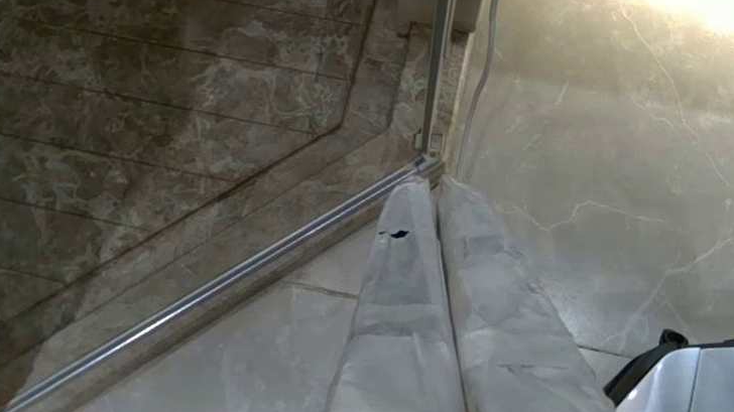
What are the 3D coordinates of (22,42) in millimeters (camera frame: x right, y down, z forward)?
(-417, -197, 815)

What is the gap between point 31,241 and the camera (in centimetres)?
73.3

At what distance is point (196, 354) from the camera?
0.71 metres

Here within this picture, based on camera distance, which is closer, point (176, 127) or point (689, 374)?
point (689, 374)

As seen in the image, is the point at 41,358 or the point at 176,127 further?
the point at 176,127

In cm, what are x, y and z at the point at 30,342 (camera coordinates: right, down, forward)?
(-35.4, 14.5, 69.7)

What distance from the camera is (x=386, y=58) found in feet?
2.64

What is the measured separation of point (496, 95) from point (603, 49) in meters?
0.15

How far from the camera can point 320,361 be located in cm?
70.8

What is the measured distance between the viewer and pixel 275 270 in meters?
0.72

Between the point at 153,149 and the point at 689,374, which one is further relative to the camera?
the point at 153,149

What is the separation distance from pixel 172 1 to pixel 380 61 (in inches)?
10.59

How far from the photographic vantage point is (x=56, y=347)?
68.6 centimetres

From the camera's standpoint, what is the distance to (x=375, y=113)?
0.78 m

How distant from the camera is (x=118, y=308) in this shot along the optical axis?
70.3cm

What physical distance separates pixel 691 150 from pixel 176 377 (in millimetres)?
640

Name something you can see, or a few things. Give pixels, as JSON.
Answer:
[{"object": "glass shower screen", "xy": [203, 294]}]

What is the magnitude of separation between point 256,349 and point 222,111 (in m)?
0.28
